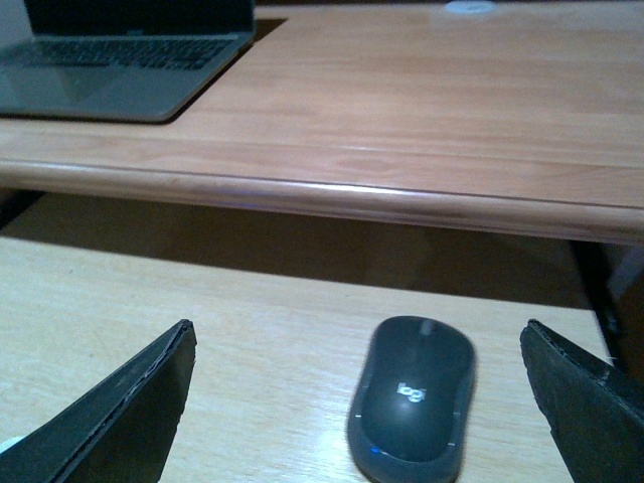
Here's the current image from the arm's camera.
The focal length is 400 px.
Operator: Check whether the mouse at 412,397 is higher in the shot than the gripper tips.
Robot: No.
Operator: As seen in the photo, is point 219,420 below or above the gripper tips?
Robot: Point 219,420 appears below the gripper tips in the photo.
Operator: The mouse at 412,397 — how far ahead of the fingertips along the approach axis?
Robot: That'd be 5.7 cm.
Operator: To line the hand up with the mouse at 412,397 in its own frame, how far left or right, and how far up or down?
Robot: Move 3.6 cm right and 9.3 cm down.
